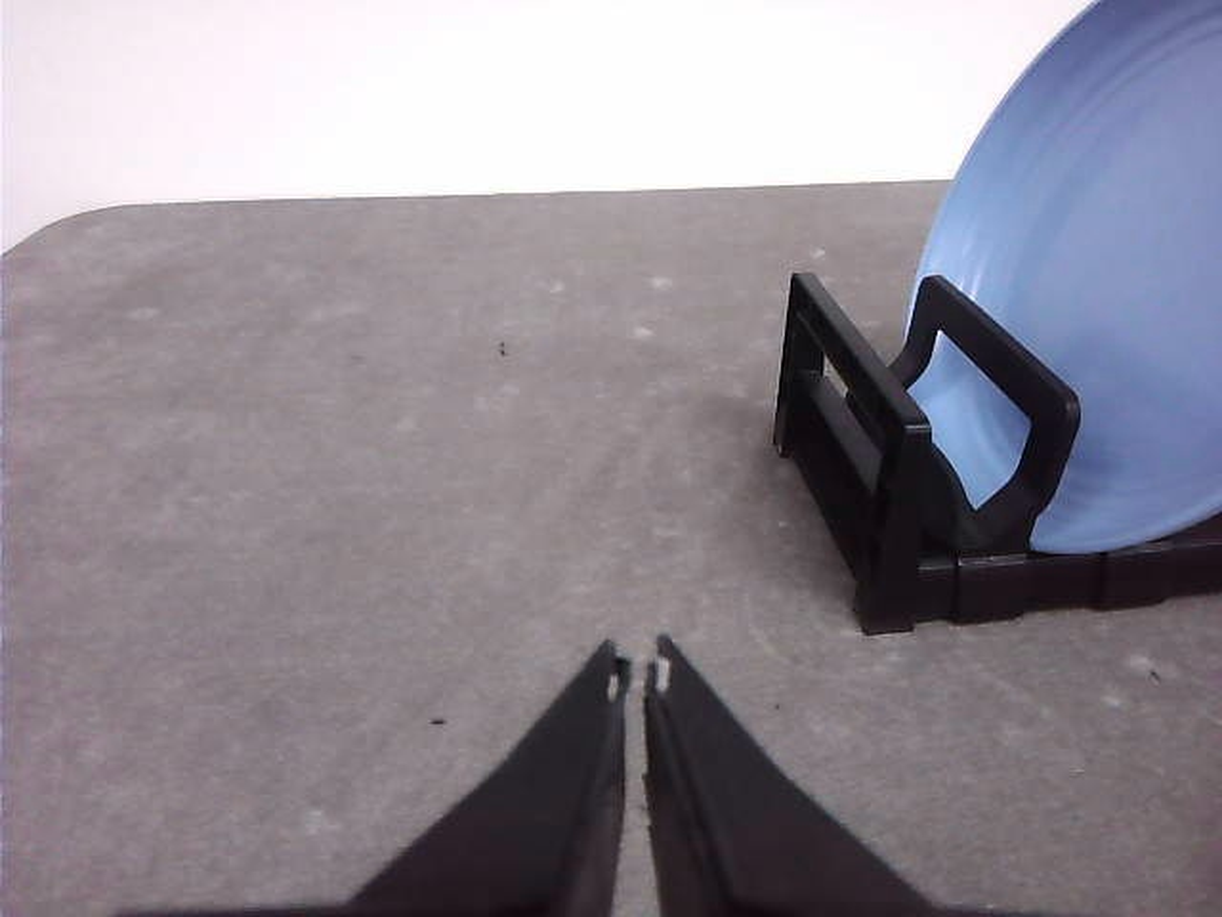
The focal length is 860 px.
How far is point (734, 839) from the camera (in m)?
0.08
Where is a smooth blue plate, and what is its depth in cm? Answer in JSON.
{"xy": [1079, 218], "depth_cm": 32.8}
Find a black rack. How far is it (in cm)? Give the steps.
Position in the image: (927, 554)
Edge pixels: (979, 310), (1012, 616)
Size in pixels = √((1012 − 979)² + (616 − 310)²) = 308 px
Actual size ≈ 10.5 cm
Distance = focal length × actual size ÷ size in pixels = 860 × 10.5 ÷ 308 = 29.3 cm
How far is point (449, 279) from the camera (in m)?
0.55
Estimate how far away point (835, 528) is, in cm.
32.3
